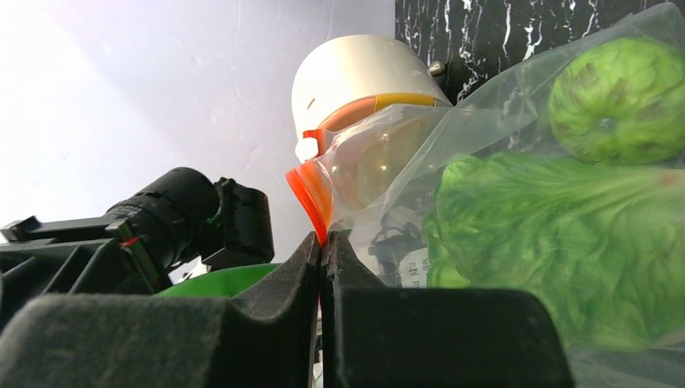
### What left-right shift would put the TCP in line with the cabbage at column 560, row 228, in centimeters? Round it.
That's 15 cm right.

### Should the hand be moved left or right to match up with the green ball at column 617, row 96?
Hmm, right.

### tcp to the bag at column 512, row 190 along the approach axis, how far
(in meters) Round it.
About 0.08 m, forward only.

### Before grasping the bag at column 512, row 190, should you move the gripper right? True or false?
true

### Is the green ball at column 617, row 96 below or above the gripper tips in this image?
The green ball at column 617, row 96 appears above the gripper tips in the image.

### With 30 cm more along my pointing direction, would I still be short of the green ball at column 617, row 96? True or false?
false

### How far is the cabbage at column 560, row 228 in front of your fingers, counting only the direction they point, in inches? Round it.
It's 2 in.

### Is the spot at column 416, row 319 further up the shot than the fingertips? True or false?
False.

